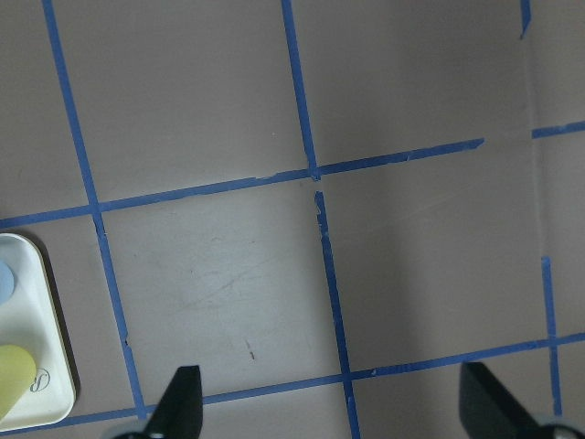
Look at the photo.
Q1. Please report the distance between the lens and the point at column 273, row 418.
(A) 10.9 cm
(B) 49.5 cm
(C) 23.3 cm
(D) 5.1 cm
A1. (B) 49.5 cm

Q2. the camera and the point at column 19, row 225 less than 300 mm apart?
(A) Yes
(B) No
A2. (B) No

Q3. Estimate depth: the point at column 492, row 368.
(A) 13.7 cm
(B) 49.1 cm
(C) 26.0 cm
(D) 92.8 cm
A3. (B) 49.1 cm

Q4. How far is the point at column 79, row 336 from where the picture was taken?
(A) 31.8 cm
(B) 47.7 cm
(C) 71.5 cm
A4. (B) 47.7 cm

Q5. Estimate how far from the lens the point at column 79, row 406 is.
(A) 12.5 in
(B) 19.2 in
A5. (B) 19.2 in

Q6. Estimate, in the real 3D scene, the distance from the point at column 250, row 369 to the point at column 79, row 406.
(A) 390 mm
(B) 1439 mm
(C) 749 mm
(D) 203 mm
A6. (D) 203 mm

